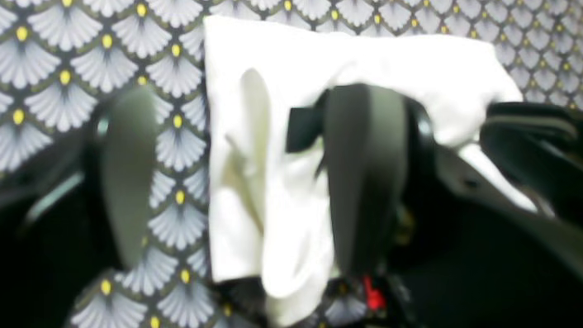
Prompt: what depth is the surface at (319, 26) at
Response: 29.9 cm

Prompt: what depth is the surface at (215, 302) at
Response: 23.5 cm

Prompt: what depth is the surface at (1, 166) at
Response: 18.6 cm

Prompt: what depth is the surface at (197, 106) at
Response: 24.2 cm

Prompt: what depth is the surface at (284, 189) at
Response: 22.8 cm

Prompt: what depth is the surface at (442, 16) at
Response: 37.6 cm

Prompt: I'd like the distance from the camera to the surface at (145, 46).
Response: 22.9 cm

